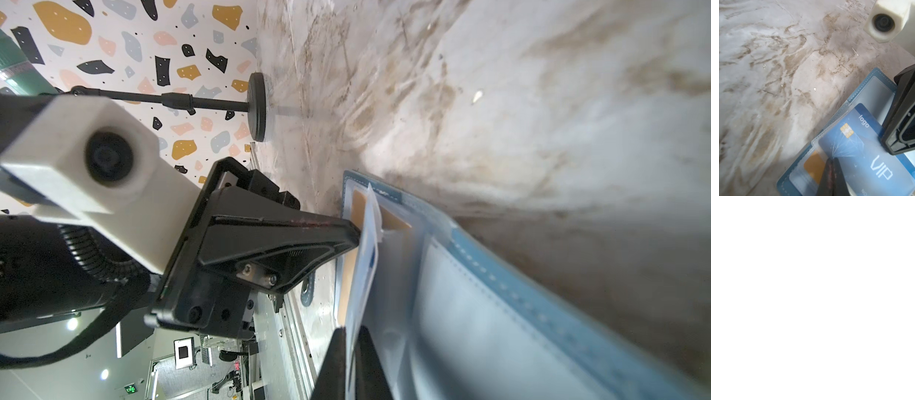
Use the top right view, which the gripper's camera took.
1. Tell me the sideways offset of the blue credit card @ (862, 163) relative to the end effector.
It comes to 0.025 metres to the right.
